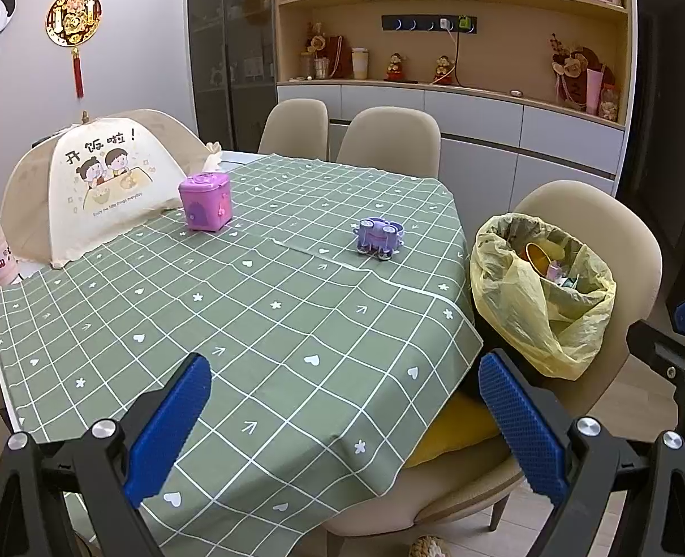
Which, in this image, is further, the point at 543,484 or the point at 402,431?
the point at 402,431

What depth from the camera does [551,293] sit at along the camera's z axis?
0.37 metres

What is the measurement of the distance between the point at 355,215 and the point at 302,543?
0.88 metres

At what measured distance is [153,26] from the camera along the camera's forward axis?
1563 mm

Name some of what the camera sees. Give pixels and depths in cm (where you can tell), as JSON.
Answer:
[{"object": "green tablecloth", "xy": [234, 333], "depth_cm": 38.8}, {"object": "mesh food cover", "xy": [98, 191]}, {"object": "purple toy", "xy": [378, 238], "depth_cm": 50.7}, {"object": "yellow bag", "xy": [545, 293], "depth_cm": 37.6}, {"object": "pink box", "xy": [206, 201], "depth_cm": 55.6}]

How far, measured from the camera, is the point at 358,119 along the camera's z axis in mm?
1221

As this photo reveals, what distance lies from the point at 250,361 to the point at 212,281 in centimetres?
17.1

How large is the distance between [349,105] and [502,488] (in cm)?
157.0

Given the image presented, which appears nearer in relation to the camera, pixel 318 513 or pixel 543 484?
pixel 543 484

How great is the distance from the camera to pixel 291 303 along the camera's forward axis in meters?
0.43

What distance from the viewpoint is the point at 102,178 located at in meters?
0.58

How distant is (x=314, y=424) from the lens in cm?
29.2

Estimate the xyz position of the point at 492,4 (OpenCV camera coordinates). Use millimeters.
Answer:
(678, -1221, 1087)

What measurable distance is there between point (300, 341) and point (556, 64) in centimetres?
151.2

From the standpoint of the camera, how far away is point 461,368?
40.6 cm

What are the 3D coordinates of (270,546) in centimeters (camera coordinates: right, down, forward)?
(-7.5, 28.3, 28.0)

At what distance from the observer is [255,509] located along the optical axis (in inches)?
10.01

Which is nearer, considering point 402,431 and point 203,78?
point 402,431
